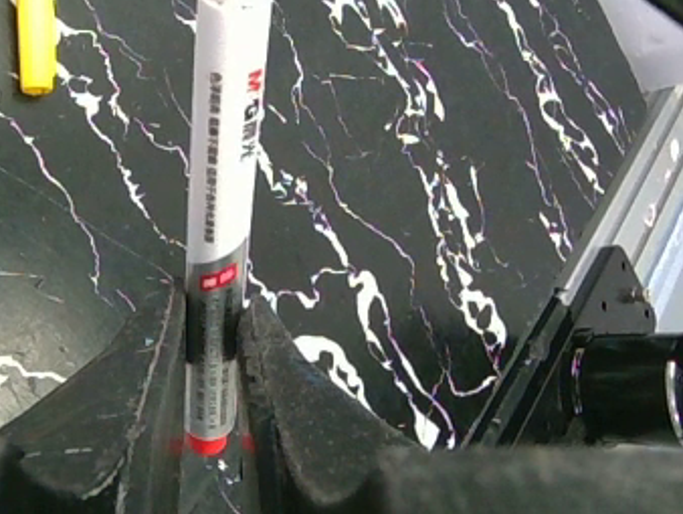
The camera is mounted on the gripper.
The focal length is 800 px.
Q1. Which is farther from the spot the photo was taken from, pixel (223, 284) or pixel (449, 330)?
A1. pixel (449, 330)

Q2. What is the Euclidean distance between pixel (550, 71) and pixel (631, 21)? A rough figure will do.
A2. approx. 15 centimetres

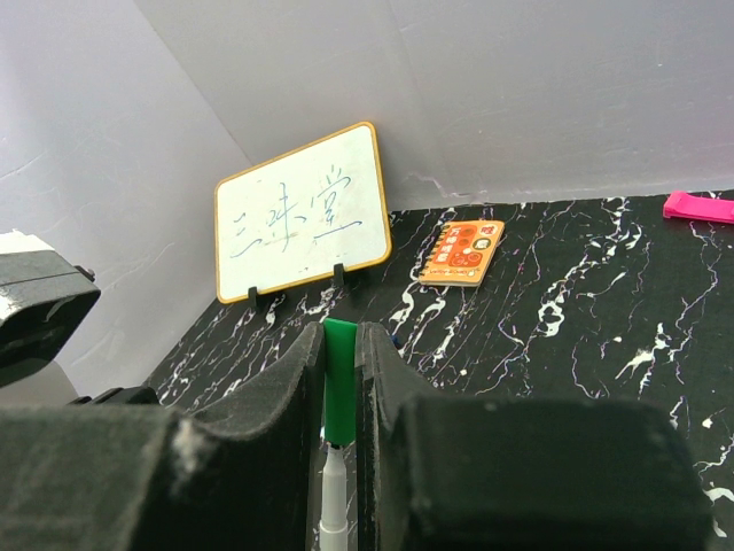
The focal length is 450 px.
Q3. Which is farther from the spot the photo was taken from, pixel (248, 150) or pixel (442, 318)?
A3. pixel (248, 150)

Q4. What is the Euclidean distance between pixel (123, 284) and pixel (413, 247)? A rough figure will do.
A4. approx. 45 centimetres

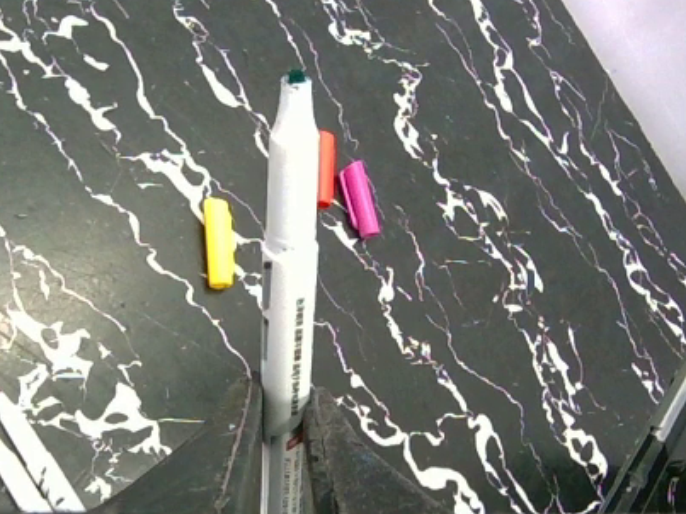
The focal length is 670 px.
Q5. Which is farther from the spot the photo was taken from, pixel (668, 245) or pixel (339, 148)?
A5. pixel (668, 245)

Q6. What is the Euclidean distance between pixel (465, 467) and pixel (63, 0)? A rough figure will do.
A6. approx. 31 centimetres

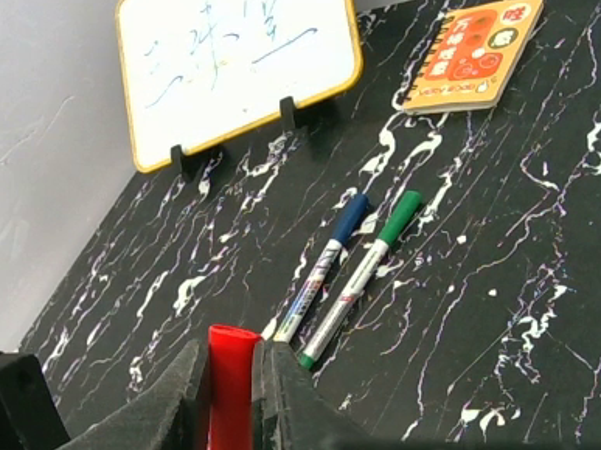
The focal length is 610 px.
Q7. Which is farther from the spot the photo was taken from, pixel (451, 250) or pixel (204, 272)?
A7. pixel (204, 272)

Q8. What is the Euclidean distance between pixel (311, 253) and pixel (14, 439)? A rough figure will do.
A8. approx. 31 centimetres

